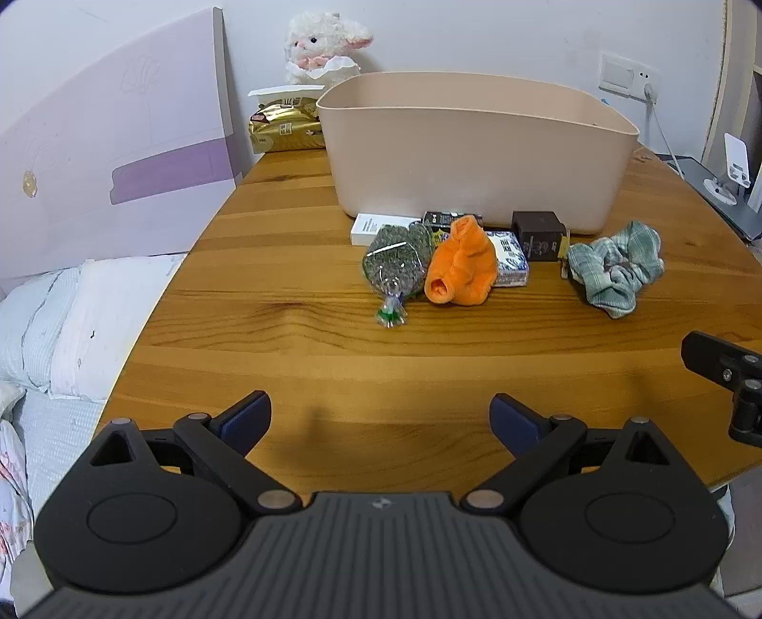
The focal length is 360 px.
Input: 7 cm wide hole, the orange cloth pass or not
Answer yes or no.
Output: yes
Input: If I'm looking through this camera, how far away is the gold foil packet? Tell me briefly.
Output: 47.9 cm.
Input: From this vantage point, how far off is the white plush lamb? Tell me briefly.
Output: That's 47.0 cm.
